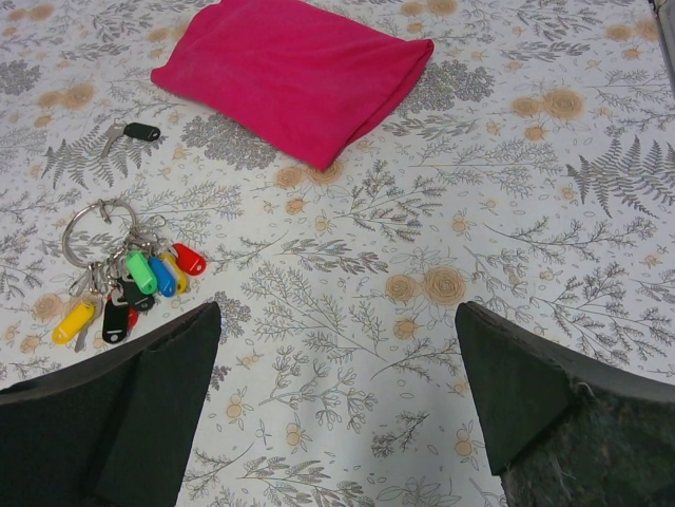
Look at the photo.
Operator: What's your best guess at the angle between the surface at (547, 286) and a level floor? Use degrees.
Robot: 0 degrees.
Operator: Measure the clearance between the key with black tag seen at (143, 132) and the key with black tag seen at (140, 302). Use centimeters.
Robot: 18.0cm.
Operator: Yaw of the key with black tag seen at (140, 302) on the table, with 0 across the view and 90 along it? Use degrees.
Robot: 42 degrees.
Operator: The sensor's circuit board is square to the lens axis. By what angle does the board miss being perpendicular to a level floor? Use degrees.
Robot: 64 degrees.
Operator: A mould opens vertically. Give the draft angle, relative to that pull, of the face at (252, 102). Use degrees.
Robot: 83 degrees.
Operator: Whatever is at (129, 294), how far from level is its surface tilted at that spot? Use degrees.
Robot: 6 degrees.
